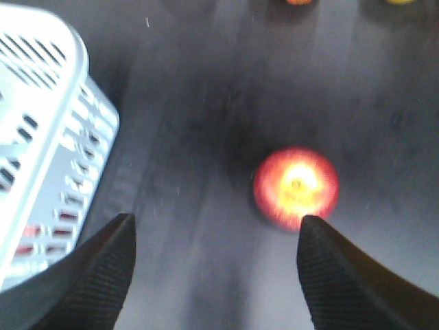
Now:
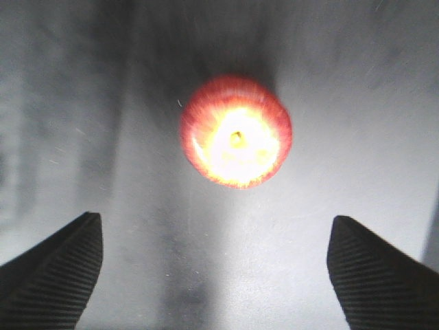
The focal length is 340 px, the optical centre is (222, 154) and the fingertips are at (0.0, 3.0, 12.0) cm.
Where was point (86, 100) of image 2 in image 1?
[186, 169]
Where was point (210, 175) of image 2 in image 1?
[277, 208]
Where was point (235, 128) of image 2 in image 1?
[296, 176]
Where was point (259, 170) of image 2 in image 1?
[313, 207]
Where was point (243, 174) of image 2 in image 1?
[301, 208]
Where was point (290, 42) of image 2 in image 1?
[333, 139]
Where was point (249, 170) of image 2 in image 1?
[305, 206]
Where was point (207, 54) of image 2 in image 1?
[273, 144]
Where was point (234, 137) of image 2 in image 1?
[295, 184]
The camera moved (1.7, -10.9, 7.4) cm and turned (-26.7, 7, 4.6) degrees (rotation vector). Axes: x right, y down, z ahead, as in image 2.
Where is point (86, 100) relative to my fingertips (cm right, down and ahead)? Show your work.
Same point in image 1: (186, 169)
Lens distortion: small
With the camera's turn undone = (186, 169) rotated by (26.7, -7, -4.6) degrees = (132, 5)
Parallax in y = 5 − 100 = -95 px
Pixels from centre = 5 − 154 = -149 px
Depth = (focal length × move down − pixels from centre × move ahead) ÷ parallax = (340 × (-10.9) − (-149) × 7.4) ÷ (-95) = (-3706 − (-1102.6)) ÷ (-95) = -2603.4 ÷ (-95) = 27.4 cm
Right of the camera = (x − centre x) × depth ÷ focal length = (86 − 222) × 27.4 ÷ 340 = -11.0 cm
Down from the camera = (y − centre y) × depth ÷ focal length = (100 − 154) × 27.4 ÷ 340 = -4.4 cm
From the fingertips = (right, down, depth) − fingertips = (-11.0, -4.4, 27.4) − (0.0, 3.0, 12.0) = (-11.0, -7.4, 15.4) cm
Is that point where the fingertips would close? no
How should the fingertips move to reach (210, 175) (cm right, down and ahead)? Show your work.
Same point in image 1: (277, 208)
Lens distortion: small
With the camera's turn undone = (277, 208) rotated by (26.7, -7, -4.6) degrees = (233, 43)
Parallax in y = 43 − 175 = -132 px
Pixels from centre = 43 − 154 = -111 px
Depth = (focal length × move down − pixels from centre × move ahead) ÷ parallax = (340 × (-10.9) − (-111) × 7.4) ÷ (-132) = (-3706 − (-821.4)) ÷ (-132) = -2884.6 ÷ (-132) = 21.9 cm
Right of the camera = (x − centre x) × depth ÷ focal length = (210 − 222) × 21.9 ÷ 340 = -0.8 cm
Down from the camera = (y − centre y) × depth ÷ focal length = (175 − 154) × 21.9 ÷ 340 = 1.4 cm
From the fingertips = (right, down, depth) − fingertips = (-0.8, 1.4, 21.9) − (0.0, 3.0, 12.0) = (-0.8, -1.6, 9.9) cm
Is that point where the fingertips would close? no
